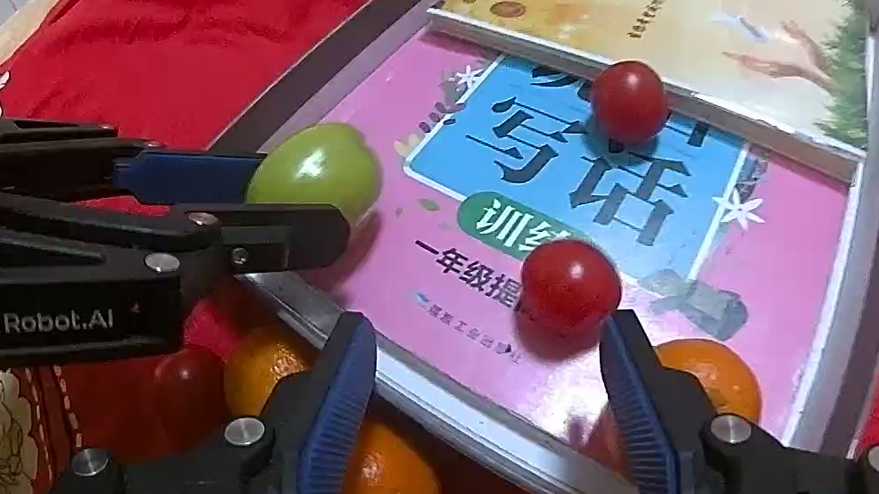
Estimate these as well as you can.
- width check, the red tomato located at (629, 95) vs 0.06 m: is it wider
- no
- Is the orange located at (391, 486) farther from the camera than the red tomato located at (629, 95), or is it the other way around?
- the red tomato
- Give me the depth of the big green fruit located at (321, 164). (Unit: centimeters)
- around 16.9 cm
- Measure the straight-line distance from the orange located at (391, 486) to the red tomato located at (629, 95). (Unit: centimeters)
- around 14.8 cm
